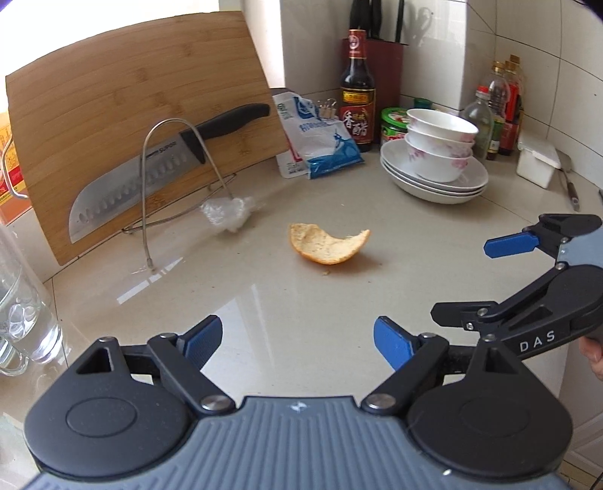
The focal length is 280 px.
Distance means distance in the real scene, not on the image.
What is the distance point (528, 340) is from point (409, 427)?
0.110 metres

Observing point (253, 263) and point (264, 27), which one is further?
point (264, 27)

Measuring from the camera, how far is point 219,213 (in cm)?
31.3

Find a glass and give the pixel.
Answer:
(19,302)

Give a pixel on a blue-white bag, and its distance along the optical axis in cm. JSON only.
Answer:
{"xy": [320, 143], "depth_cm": 42.3}

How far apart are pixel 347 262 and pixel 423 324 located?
0.105m

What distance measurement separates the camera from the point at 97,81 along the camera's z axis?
0.212 meters

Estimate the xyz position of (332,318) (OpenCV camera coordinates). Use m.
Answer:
(0.031, 0.058, 0.246)

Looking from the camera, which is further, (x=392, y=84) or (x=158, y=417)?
(x=392, y=84)

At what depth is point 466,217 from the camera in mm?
350

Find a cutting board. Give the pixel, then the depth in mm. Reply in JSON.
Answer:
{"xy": [132, 113], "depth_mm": 252}

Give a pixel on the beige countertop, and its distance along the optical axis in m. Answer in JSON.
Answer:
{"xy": [302, 302], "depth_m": 0.261}

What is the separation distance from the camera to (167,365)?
0.244 feet

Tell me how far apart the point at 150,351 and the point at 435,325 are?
0.233m

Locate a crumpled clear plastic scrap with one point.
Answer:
[228, 213]

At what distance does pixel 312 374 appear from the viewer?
0.207 metres

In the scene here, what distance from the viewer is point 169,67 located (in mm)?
265

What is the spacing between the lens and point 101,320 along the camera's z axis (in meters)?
0.244

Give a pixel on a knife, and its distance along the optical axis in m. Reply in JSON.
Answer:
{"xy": [151, 170], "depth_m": 0.276}

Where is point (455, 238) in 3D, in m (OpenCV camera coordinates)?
(0.200, -0.020, 0.319)

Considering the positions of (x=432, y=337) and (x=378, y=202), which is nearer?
(x=432, y=337)

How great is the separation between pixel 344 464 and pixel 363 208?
353 millimetres

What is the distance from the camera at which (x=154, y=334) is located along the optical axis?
235mm
